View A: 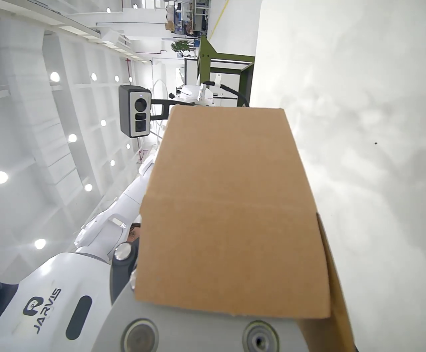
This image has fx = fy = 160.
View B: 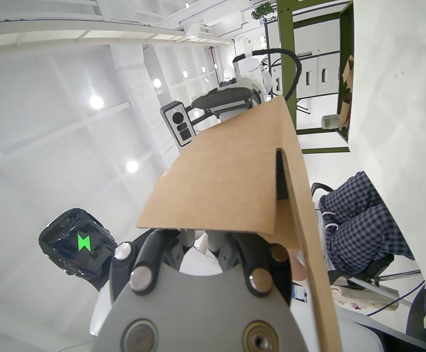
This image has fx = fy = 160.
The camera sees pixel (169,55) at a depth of 4.47 m.
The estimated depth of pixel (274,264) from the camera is 0.06 m.
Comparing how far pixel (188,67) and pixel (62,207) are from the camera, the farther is pixel (188,67).
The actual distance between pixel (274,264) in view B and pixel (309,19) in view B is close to 1.06 m.
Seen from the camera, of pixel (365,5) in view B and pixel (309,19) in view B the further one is pixel (309,19) in view B.
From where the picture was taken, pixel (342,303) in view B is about 0.73 m away.
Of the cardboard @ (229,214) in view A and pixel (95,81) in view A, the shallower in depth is the cardboard @ (229,214) in view A.
